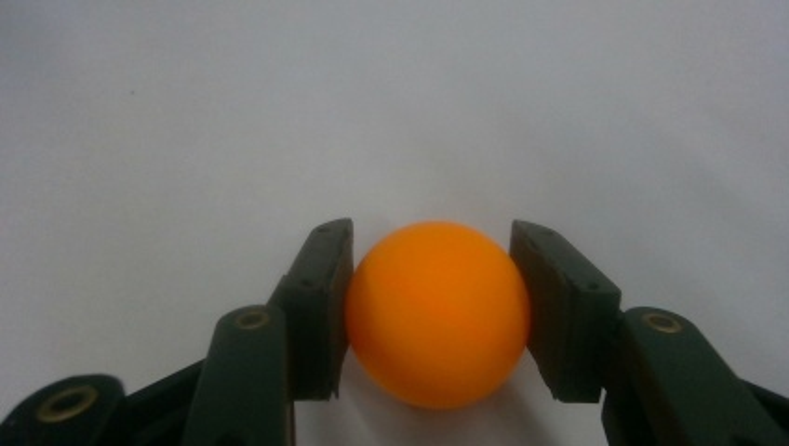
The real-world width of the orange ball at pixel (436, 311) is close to 3.5cm.
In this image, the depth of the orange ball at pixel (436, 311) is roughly 6.9cm.
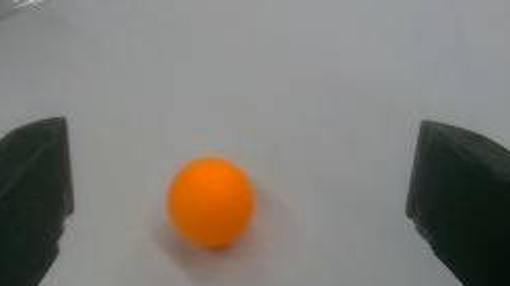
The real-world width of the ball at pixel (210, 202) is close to 3.9cm.
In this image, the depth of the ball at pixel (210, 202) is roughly 19.3cm.
